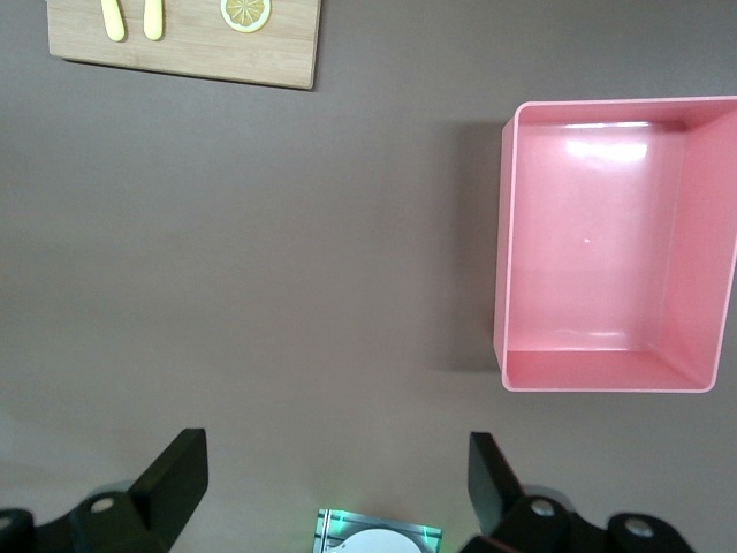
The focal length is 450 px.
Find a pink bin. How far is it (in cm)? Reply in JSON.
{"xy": [617, 195], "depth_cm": 55.8}
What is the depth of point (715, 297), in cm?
49.0
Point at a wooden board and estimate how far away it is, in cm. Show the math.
Location: (198, 45)
Endpoints: (50, 44), (316, 44)
Span in pixels = 316 − 50 = 266 px
Actual span ≈ 33.6 cm
Depth = focal length × actual span ÷ span in pixels = 450 × 33.6 ÷ 266 = 56.8 cm
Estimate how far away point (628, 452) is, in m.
0.639
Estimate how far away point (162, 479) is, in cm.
11.7
